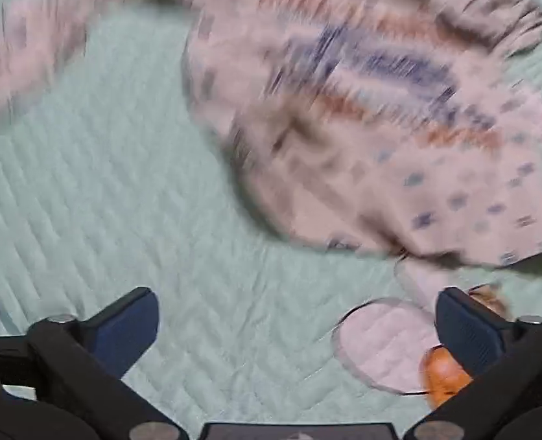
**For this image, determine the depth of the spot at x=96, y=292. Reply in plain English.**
About 29.3 cm.

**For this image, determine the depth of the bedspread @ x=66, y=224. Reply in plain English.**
About 31.8 cm.

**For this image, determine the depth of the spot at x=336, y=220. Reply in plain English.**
About 34.6 cm.

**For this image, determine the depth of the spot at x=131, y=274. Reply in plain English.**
About 30.3 cm.

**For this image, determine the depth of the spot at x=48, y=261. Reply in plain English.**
About 30.0 cm.

